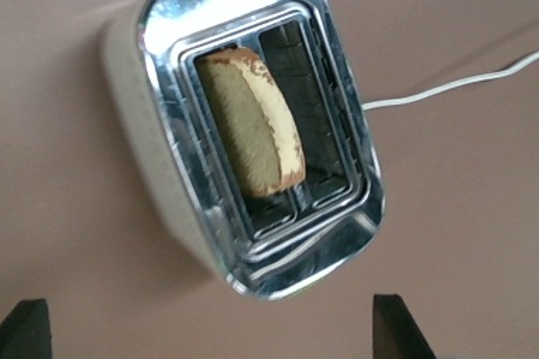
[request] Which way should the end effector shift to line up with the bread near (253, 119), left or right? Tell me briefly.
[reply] Measured against the claw, the bread near (253, 119) lies right.
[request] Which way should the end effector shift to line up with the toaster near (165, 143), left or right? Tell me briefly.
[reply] Measured against the claw, the toaster near (165, 143) lies left.
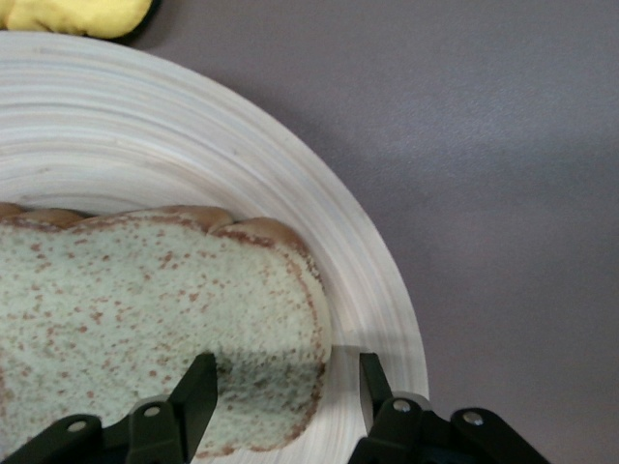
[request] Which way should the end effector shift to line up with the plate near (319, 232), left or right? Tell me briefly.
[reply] Measured against the claw, the plate near (319, 232) lies right.
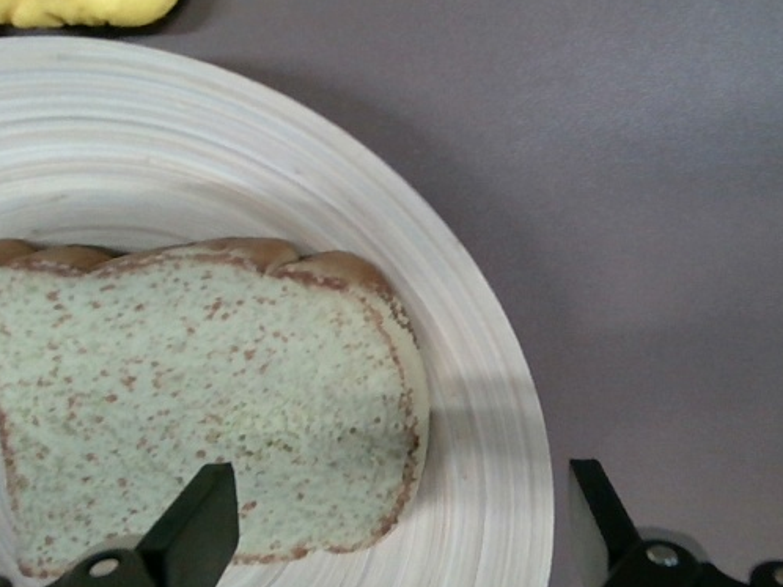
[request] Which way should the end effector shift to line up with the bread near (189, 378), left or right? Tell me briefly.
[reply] Measured against the claw, the bread near (189, 378) lies left.
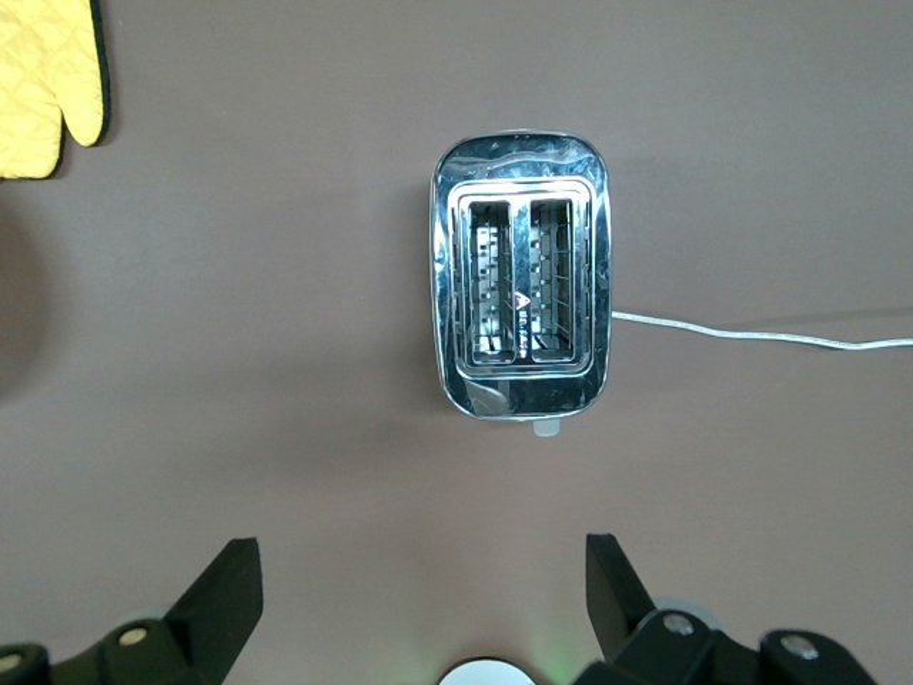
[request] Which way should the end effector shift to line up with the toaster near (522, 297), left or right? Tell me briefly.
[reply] Measured against the claw, the toaster near (522, 297) lies right.
